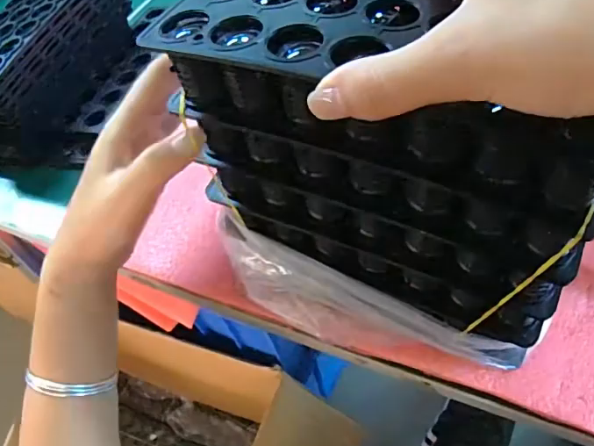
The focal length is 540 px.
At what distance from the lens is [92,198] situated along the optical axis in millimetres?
272

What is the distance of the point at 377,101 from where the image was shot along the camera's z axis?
164mm

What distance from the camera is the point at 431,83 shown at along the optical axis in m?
0.153

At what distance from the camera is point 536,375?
11.13 inches

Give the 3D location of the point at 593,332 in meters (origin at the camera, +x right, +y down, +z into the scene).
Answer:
(0.182, 0.061, 0.291)

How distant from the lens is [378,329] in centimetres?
30.3

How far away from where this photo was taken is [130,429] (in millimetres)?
973

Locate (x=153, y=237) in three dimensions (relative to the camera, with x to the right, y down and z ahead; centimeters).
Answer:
(-10.1, 0.9, 37.5)

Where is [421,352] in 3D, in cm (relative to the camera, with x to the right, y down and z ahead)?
(7.2, 7.3, 29.8)

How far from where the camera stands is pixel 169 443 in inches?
36.33

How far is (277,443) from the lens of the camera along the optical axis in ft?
2.381

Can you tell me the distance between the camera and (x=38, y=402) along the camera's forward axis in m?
0.300
